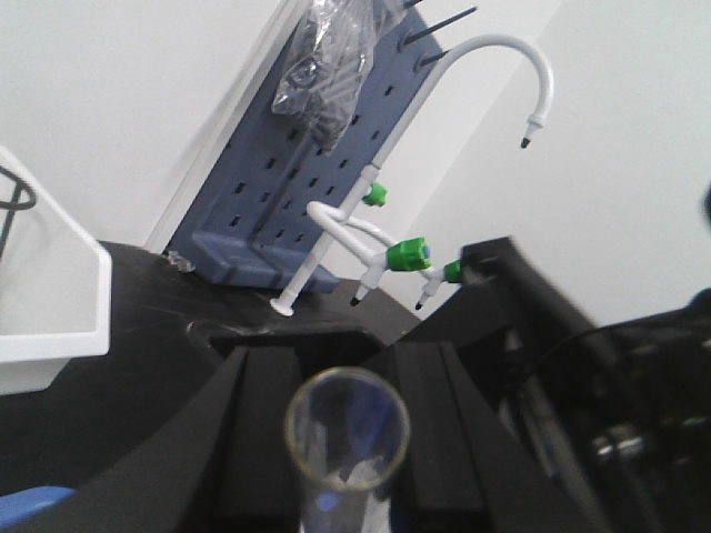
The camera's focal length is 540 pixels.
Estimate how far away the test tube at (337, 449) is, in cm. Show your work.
True span ≈ 1.9 cm
Edge pixels: (288, 449), (406, 449)
Span in pixels = 406 - 288 = 118 px
Depth = focal length · true span / span in pixels = 540 · 1.9 / 118 = 8.7 cm
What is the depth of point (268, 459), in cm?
8.7
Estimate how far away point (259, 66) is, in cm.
75.0
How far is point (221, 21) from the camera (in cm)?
68.2
